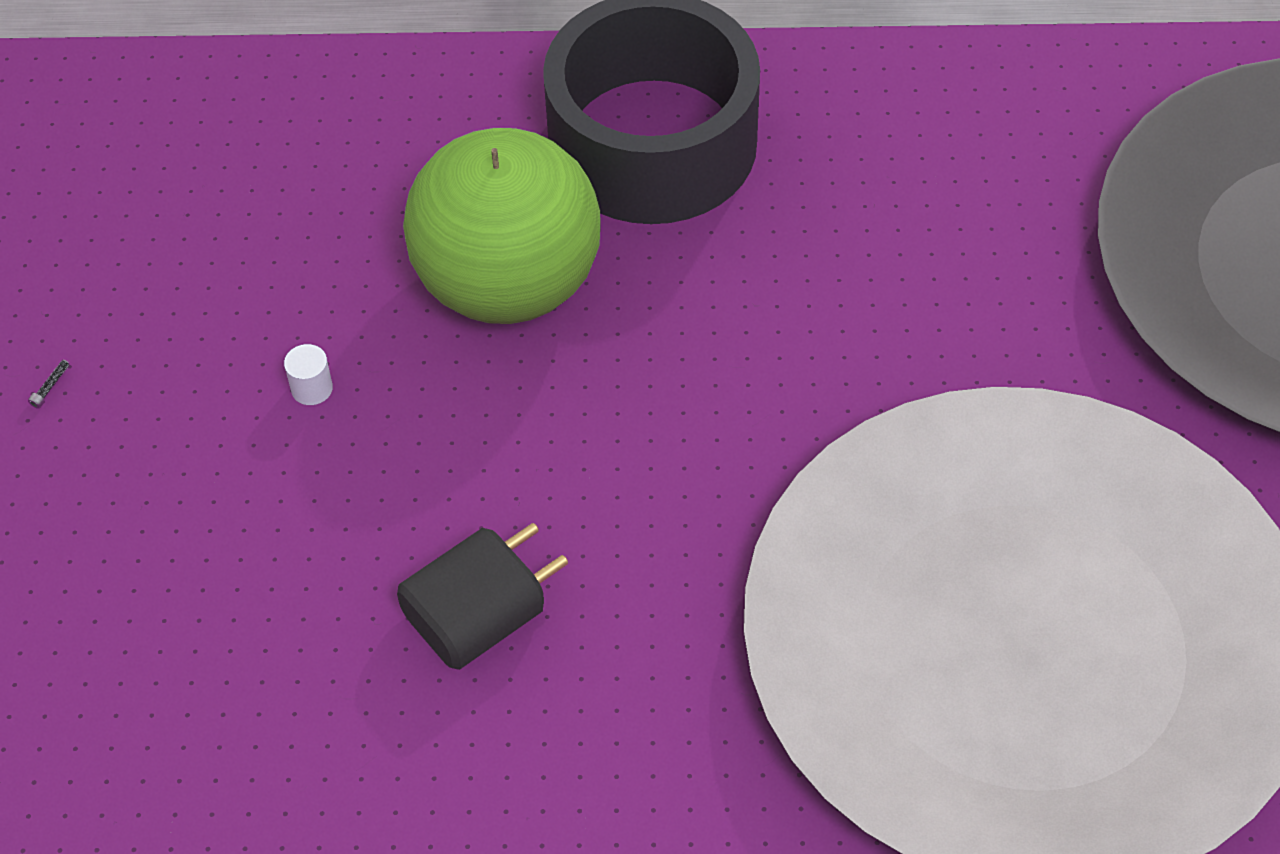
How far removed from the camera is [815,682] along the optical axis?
829 millimetres

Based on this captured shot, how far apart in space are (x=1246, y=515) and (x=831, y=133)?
26.4 cm

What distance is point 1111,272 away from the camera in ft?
3.033

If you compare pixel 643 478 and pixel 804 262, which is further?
pixel 804 262

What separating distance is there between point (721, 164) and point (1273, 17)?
1380mm

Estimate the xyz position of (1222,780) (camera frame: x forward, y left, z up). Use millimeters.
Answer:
(801, -212, -129)

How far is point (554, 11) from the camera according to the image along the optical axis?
2.186 meters

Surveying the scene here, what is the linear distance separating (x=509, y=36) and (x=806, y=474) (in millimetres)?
290

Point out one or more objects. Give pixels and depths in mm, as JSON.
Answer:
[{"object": "plate", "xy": [1022, 630], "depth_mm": 849}, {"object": "cap", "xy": [308, 374], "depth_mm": 903}]

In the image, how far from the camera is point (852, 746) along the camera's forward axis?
0.814m

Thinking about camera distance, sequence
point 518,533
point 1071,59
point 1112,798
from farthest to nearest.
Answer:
1. point 1071,59
2. point 518,533
3. point 1112,798

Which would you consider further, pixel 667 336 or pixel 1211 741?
pixel 667 336

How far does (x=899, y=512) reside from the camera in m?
0.875

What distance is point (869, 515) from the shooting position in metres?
0.872

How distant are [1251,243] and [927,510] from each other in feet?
0.665

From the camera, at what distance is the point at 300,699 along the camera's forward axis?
0.842m

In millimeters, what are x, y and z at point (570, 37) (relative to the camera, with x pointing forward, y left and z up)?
(967, 31, 172)

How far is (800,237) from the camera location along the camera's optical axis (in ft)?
3.162
